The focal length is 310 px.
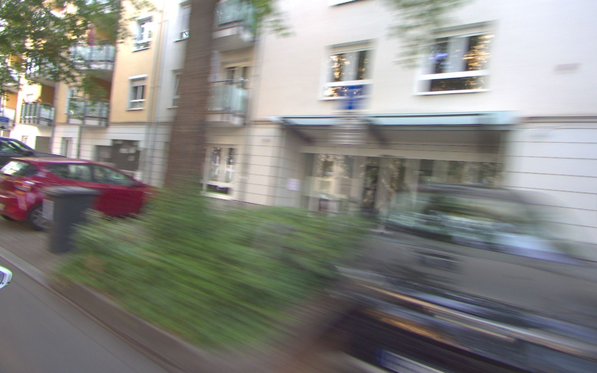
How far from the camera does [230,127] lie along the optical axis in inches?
451

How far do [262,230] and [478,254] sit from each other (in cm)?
263

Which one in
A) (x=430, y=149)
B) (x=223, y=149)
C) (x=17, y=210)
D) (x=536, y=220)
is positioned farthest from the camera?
(x=223, y=149)

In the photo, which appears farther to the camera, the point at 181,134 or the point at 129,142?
the point at 129,142

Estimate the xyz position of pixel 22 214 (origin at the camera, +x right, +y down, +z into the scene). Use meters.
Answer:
(-5.43, 0.36, 6.01)

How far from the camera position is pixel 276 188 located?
1031cm

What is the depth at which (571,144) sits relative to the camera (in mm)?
6364

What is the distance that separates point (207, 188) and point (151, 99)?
12505 millimetres

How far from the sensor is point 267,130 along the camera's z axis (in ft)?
34.5

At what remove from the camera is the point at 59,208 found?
16.1 feet

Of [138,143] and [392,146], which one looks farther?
[138,143]

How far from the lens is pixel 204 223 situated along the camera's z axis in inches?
130

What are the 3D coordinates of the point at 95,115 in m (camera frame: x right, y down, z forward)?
(-10.75, -4.03, 16.12)

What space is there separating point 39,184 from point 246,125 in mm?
6219

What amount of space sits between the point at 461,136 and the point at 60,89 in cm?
2300

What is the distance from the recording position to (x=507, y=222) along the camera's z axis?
3761 mm

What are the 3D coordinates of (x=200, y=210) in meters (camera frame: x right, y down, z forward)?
(-1.15, 0.18, 3.54)

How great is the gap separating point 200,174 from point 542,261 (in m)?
3.38

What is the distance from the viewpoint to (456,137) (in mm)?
8141

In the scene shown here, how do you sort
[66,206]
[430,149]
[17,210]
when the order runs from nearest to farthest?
[66,206] < [17,210] < [430,149]

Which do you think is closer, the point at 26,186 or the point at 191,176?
the point at 191,176

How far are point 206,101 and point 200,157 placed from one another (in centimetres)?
64

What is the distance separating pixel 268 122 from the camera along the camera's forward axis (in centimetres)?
1048
